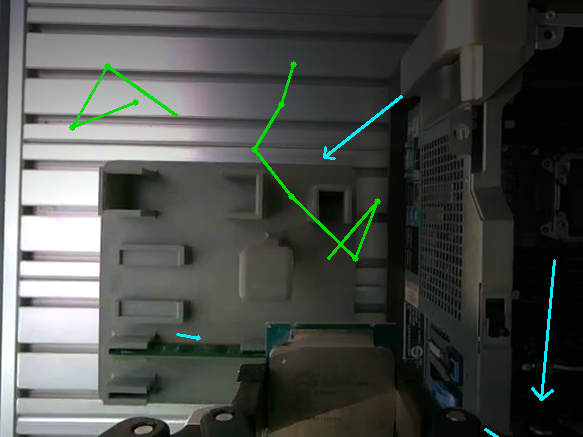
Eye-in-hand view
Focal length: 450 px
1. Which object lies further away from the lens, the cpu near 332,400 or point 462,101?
point 462,101
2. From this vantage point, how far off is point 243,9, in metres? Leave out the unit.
0.388
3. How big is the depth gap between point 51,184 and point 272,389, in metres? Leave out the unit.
0.240
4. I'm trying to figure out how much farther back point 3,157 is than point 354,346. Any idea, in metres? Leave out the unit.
0.243
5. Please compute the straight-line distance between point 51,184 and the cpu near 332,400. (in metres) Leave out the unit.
0.341
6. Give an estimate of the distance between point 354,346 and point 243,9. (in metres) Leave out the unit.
0.334
